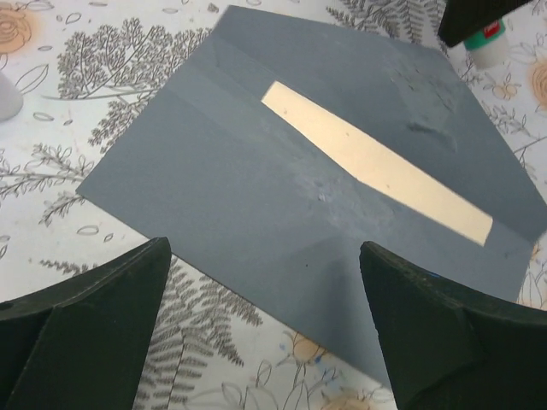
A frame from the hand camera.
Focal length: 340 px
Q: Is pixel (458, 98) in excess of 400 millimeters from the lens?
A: No
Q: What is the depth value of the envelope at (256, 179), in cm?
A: Somewhere near 16.8 centimeters.
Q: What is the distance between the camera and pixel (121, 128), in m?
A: Approximately 0.162 meters.
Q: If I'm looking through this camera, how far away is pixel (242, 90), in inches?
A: Pixel (242, 90) sits about 7.0 inches away.
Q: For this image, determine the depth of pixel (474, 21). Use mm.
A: Depth: 165 millimeters.
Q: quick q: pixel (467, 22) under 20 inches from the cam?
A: Yes
